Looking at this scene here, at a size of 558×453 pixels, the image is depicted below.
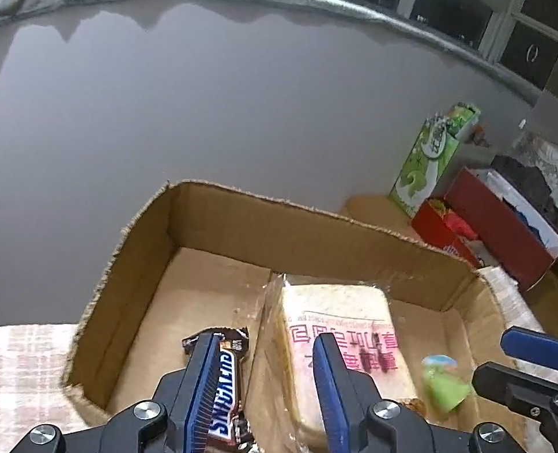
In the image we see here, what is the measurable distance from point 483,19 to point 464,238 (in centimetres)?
157.0

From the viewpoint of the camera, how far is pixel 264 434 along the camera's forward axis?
17.9cm

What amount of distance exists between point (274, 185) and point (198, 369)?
65.4 centimetres

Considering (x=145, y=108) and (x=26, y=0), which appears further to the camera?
(x=145, y=108)

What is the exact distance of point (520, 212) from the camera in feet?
2.479

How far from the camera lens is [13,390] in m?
0.154

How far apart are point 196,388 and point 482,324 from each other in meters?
0.236

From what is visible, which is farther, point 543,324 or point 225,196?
point 543,324

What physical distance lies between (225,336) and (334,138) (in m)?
0.581

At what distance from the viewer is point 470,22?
1472 millimetres

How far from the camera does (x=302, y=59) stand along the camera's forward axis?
56.3 cm

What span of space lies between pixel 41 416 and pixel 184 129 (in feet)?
1.644

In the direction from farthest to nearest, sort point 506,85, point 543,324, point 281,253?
point 506,85
point 543,324
point 281,253

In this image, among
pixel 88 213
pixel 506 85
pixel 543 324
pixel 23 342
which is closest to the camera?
pixel 23 342

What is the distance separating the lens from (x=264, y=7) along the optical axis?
1.568 ft

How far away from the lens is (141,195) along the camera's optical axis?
61.8cm

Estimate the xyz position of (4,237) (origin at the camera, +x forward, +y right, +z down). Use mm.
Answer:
(536, -529, 11)

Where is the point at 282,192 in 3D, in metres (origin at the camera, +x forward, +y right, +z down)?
(0.758, 0.008, -0.072)

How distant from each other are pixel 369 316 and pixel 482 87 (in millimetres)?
830

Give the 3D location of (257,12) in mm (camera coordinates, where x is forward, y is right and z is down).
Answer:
(480, -29, -334)

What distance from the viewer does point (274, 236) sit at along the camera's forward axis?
26.1cm

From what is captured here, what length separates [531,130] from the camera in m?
0.894

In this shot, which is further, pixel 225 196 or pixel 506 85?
pixel 506 85
